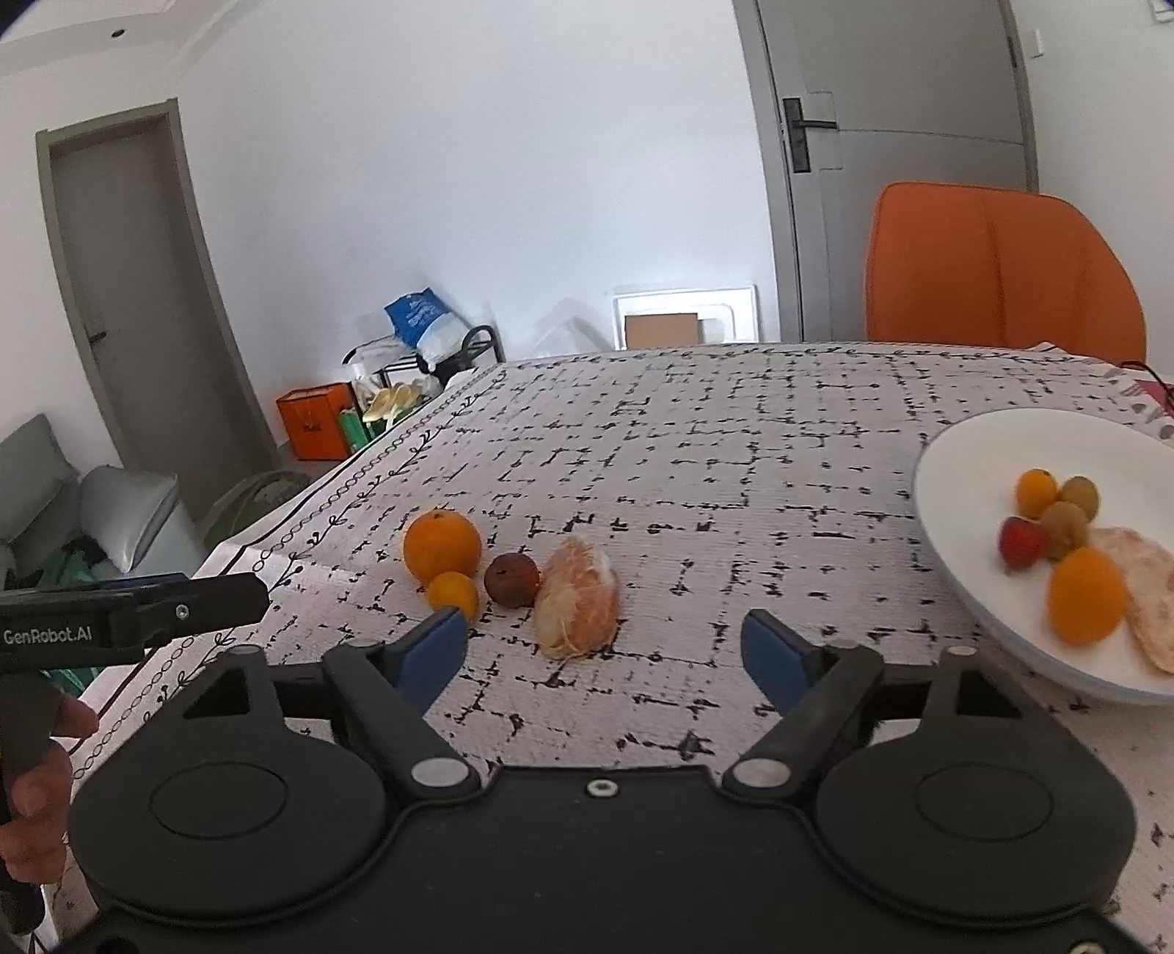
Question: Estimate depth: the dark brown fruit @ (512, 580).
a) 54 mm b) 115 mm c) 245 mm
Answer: c)

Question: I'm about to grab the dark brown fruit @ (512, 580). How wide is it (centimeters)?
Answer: 2.7 cm

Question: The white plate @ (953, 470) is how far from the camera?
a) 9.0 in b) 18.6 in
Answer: a)

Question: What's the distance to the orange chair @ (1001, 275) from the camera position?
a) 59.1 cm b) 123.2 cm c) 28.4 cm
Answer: a)

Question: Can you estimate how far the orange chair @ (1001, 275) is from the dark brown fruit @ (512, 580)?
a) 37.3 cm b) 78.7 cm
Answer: b)

